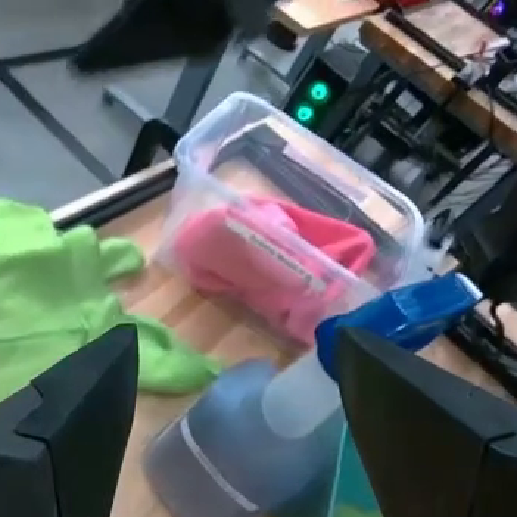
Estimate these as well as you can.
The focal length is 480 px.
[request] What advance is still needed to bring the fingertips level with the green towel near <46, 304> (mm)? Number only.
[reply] 284
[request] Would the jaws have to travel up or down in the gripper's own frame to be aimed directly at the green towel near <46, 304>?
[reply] down
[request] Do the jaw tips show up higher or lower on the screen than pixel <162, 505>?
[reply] higher
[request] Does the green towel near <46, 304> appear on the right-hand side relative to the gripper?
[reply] no
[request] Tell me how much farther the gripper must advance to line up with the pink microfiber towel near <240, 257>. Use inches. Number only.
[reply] 13.7
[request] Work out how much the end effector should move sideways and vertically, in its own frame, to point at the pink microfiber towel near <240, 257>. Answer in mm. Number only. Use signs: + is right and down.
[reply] 29, 96
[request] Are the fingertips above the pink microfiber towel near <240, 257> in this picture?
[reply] no
